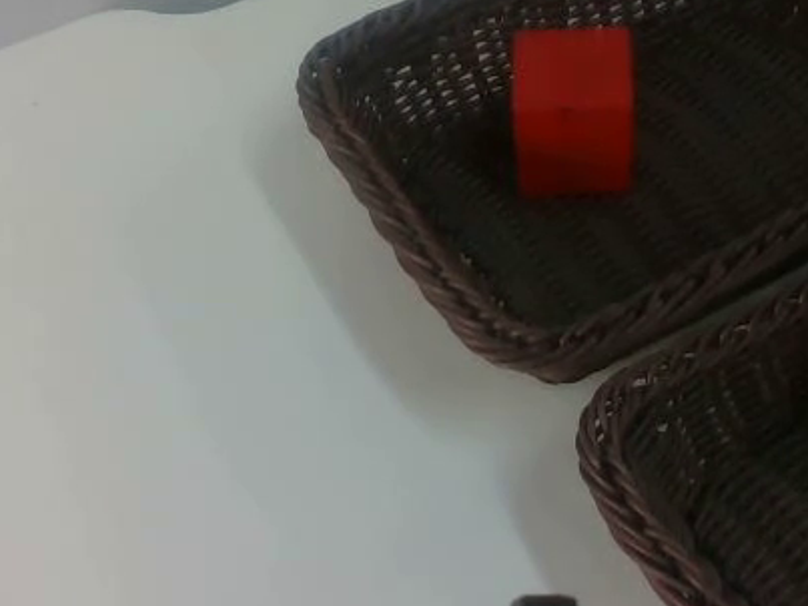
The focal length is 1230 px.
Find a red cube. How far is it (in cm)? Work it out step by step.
Pixel: (574, 109)
Edge pixels: (569, 28), (577, 193)
Span in the image = √((577 − 569)² + (193 − 28)²) = 165 px
Actual span ≈ 6.8 cm
Distance = focal length × actual span / span in the image = 1230 × 6.8 / 165 = 50.7 cm
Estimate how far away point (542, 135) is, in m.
0.502
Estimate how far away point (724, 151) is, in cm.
54.7
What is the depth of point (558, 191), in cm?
53.0
